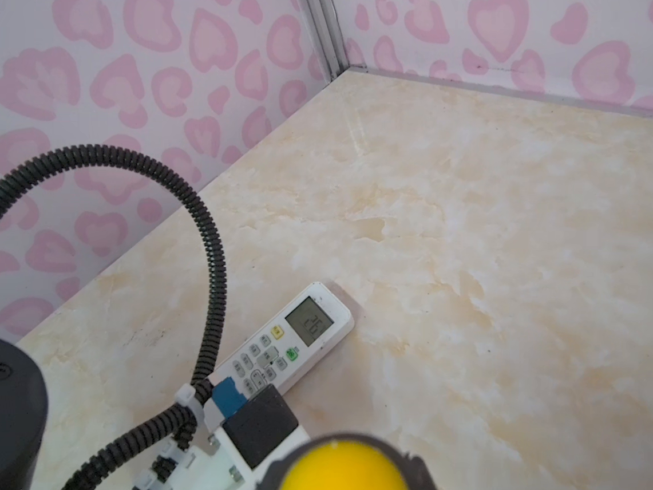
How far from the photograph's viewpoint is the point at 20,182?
164 millimetres

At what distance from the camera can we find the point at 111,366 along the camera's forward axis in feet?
1.225

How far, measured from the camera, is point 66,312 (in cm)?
45.7

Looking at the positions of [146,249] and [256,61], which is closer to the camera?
[146,249]

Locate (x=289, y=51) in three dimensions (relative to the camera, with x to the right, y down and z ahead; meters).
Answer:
(-0.057, -0.288, 0.633)

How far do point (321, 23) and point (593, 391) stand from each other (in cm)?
59.5

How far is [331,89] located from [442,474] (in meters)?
0.511

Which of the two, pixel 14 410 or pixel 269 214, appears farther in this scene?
pixel 269 214

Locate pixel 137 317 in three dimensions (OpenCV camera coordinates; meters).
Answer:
(-0.196, 0.072, 0.406)

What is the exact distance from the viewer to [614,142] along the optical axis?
0.332 m

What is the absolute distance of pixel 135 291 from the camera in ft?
1.434

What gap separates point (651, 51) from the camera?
13.42 inches

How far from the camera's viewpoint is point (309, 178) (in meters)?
0.460

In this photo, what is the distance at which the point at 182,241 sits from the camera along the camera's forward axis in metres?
0.467

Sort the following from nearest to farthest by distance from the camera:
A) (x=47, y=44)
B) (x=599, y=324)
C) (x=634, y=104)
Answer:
1. (x=599, y=324)
2. (x=634, y=104)
3. (x=47, y=44)

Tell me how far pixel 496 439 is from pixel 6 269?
22.90 inches

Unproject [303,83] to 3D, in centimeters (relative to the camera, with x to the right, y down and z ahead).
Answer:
(-3.8, -25.4, 66.7)

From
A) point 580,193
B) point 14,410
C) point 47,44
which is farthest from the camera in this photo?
point 47,44

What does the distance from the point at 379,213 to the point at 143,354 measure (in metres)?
0.260

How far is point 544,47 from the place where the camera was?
1.349 feet

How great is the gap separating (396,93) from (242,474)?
467 millimetres

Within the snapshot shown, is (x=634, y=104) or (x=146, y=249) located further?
(x=146, y=249)

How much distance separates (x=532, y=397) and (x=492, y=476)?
5.1 centimetres
